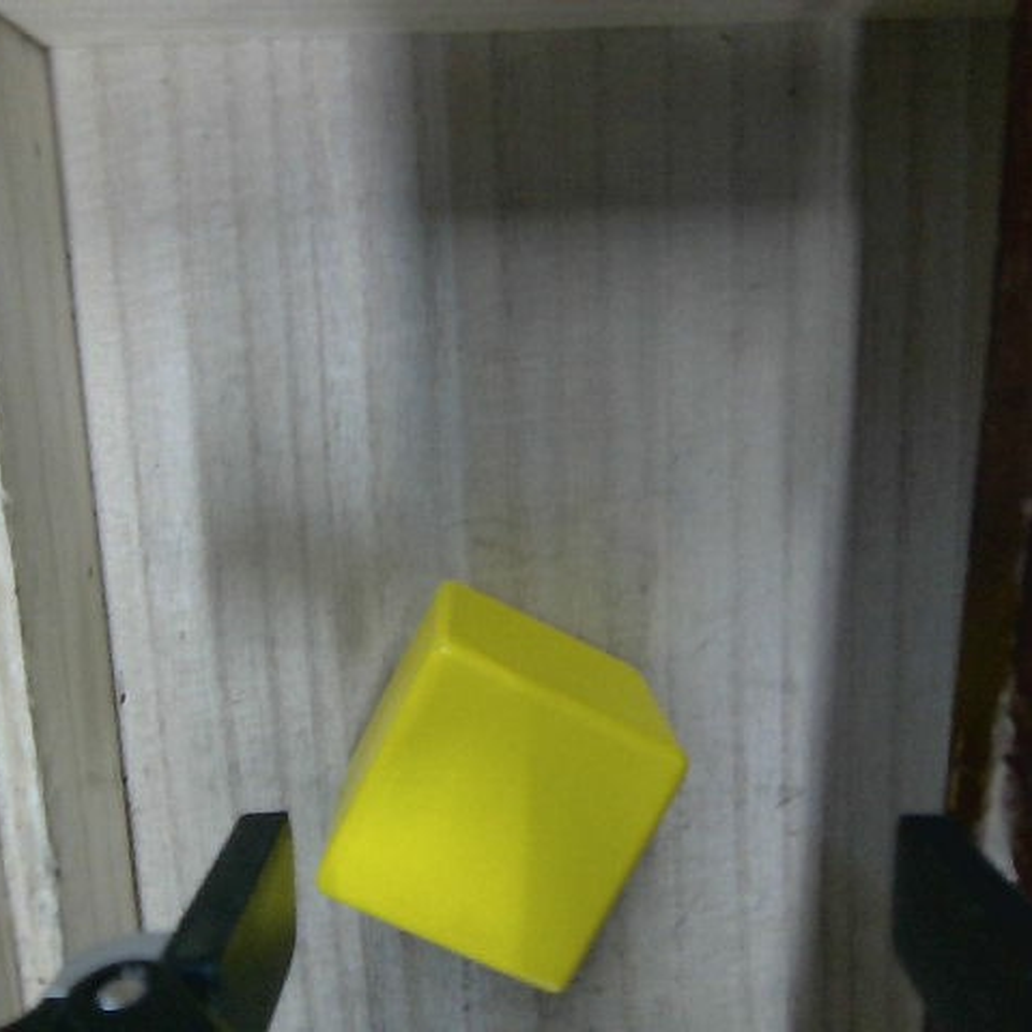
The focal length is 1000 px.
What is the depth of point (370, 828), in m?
0.17
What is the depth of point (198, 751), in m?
0.22
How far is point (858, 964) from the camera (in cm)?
23.0
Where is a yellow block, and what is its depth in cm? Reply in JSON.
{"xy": [517, 772], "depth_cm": 16.8}
